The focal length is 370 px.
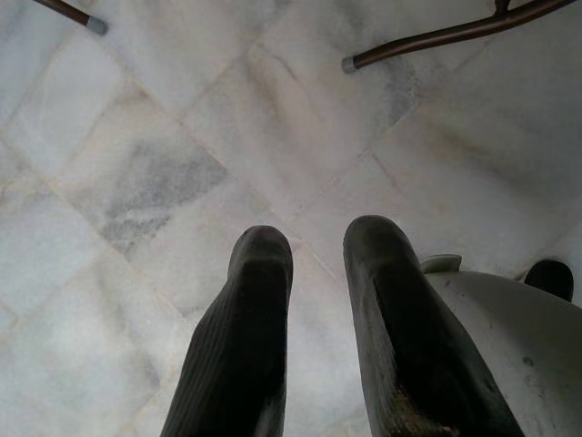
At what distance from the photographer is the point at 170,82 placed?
65.7cm

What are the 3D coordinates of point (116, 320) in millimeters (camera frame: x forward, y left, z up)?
(683, 328, -195)

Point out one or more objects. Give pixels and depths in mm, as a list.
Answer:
- pale tiled floor (137, 164): 666 mm

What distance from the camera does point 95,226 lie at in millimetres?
681

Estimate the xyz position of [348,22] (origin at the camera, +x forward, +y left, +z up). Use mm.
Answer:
(619, -93, 325)

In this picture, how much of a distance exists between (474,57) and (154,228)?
24.18 inches

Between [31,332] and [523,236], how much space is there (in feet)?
2.945

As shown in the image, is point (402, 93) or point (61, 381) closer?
point (402, 93)

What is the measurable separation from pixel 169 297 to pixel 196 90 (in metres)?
0.373

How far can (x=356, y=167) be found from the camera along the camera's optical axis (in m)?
0.627

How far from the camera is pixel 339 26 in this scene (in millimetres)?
621

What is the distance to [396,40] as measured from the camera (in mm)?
608

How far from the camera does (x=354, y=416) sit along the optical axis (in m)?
0.632

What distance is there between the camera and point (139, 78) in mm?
663

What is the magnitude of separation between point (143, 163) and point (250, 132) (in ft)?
0.667

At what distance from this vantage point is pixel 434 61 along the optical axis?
0.601 metres

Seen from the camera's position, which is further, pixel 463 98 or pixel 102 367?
pixel 102 367
